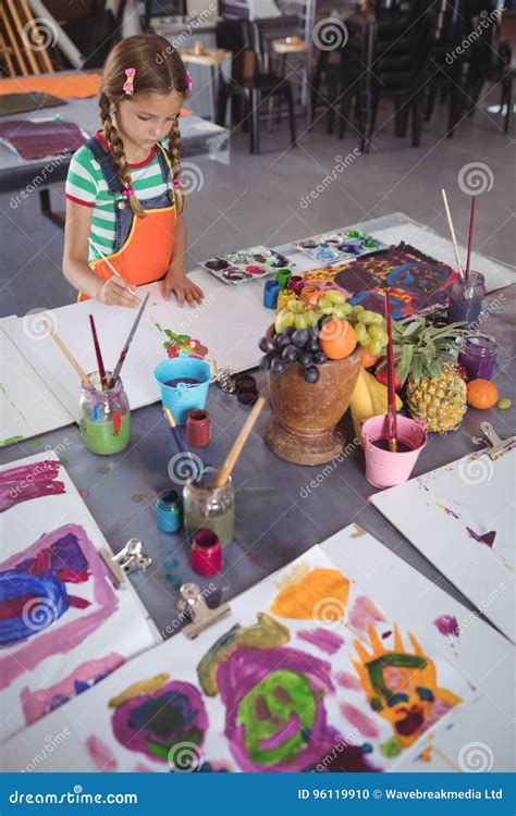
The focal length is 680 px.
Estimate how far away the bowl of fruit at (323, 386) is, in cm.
115.4
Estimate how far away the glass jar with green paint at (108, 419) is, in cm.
121.5
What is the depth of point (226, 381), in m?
1.44
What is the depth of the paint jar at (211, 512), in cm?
104.6
